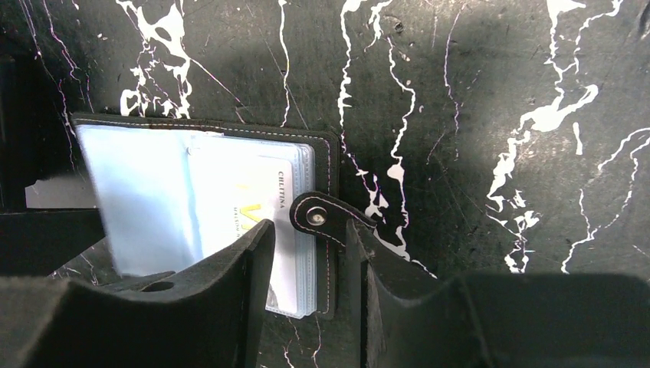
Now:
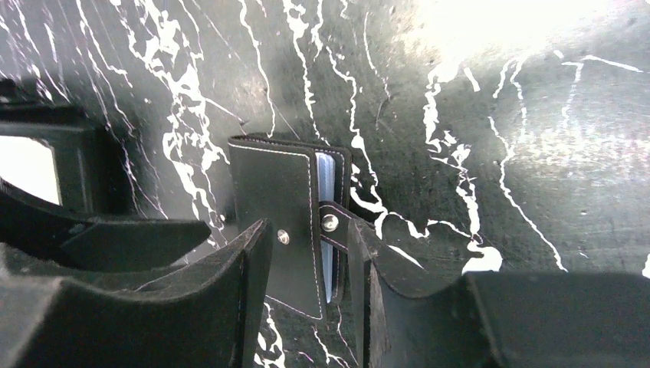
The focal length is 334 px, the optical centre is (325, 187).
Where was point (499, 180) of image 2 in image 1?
[562, 261]
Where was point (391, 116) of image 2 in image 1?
[451, 154]
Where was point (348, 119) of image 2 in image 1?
[391, 141]
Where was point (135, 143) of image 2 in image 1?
[77, 88]
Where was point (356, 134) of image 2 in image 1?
[397, 162]
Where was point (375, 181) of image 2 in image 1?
[406, 222]
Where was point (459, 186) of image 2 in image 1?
[509, 255]
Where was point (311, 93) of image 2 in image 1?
[348, 95]
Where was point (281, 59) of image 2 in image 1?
[316, 35]
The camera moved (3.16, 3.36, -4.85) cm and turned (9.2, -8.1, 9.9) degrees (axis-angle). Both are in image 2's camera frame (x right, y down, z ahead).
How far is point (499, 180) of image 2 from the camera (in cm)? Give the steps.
Same point in image 1: (562, 261)
Lens distortion: small
Without the rotation = (562, 261) rotated by (-9.2, 8.1, -9.9) degrees = (671, 278)
Disparity in x = 671 - 499 = 172 px
Pixels from centre = 671 - 325 = 346 px
Depth = (focal length * move right - pixels from centre * move ahead) / disparity = (334 * 3.16 - 346 * (-4.85)) / 172 = (1055.44 - (-1678.1)) / 172 = 2733.54 / 172 = 15.9 cm
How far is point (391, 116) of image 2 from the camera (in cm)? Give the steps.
Same point in image 1: (451, 154)
Lens distortion: small
Without the rotation = (451, 154) rotated by (-9.2, 8.1, -9.9) degrees = (503, 181)
Disparity in x = 503 - 391 = 112 px
Pixels from centre = 503 - 325 = 178 px
Depth = (focal length * move right - pixels from centre * move ahead) / disparity = (334 * 3.16 - 178 * (-4.85)) / 112 = (1055.44 - (-863.3)) / 112 = 1918.74 / 112 = 17.1 cm
